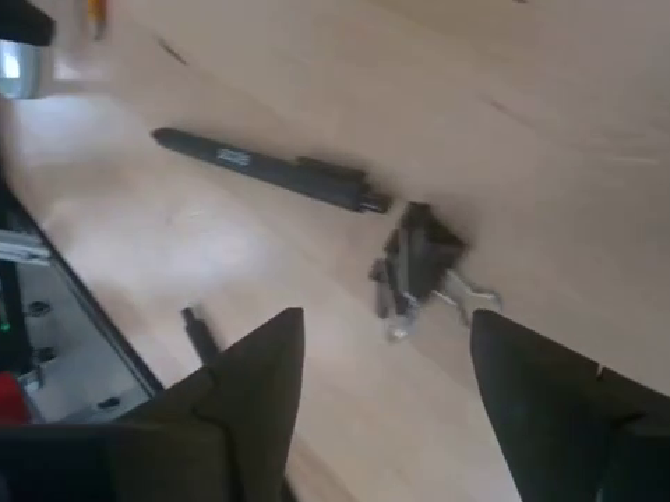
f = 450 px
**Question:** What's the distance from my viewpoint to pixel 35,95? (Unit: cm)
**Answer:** 35.0 cm.

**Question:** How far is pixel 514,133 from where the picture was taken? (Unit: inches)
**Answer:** 4.5 in.

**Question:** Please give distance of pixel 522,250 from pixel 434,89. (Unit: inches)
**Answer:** 2.0 in.

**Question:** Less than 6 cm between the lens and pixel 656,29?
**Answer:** No.

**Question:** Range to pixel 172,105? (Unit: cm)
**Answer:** 22.4 cm.

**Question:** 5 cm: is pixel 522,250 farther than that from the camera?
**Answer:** Yes.

